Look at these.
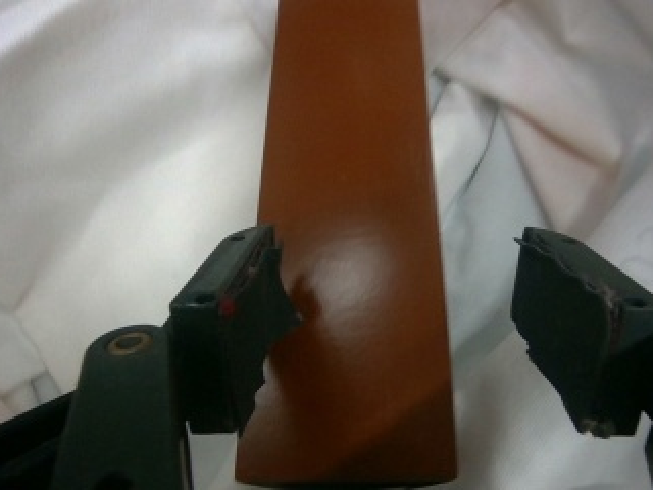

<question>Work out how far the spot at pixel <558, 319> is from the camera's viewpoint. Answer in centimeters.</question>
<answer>8</answer>
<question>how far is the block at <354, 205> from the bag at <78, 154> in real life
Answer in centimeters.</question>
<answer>12</answer>
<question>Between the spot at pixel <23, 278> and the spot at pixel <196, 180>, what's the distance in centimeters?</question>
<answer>8</answer>
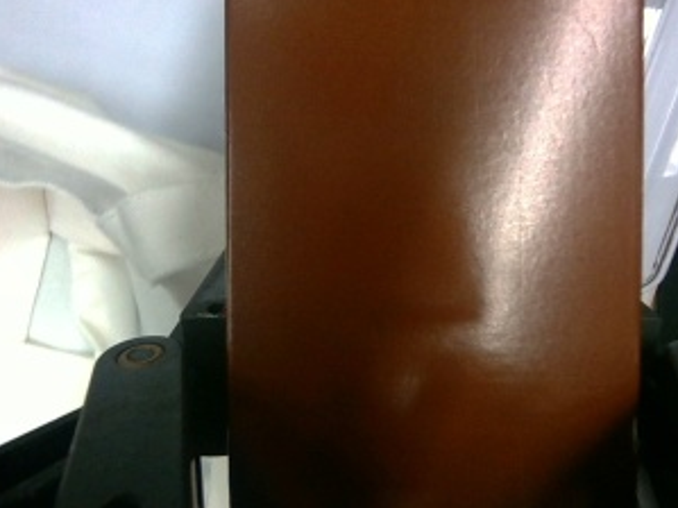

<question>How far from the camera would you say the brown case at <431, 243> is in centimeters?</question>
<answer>7</answer>
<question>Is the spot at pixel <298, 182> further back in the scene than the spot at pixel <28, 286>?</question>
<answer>No.</answer>
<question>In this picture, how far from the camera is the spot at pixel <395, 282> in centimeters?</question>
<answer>7</answer>
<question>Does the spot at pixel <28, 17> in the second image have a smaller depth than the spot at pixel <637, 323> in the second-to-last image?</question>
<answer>No.</answer>
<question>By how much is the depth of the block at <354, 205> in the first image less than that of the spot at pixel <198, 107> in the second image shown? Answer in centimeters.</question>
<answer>12</answer>
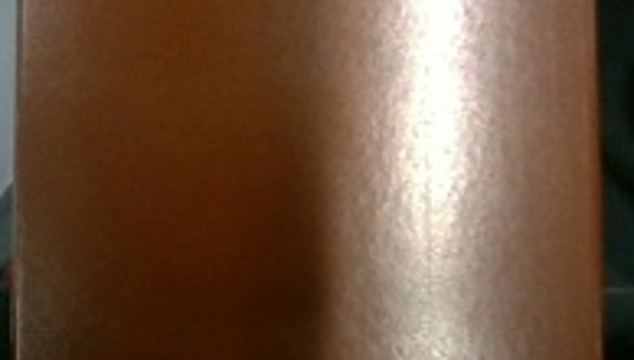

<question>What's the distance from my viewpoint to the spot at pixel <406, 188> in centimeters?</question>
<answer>7</answer>
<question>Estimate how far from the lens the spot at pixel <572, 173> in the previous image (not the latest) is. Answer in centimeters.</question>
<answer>7</answer>
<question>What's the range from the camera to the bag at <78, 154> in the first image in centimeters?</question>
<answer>18</answer>
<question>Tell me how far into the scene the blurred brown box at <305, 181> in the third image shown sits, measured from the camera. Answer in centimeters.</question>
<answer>7</answer>
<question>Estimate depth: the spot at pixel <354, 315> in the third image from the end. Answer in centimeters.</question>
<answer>12</answer>
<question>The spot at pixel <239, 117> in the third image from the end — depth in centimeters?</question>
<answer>21</answer>
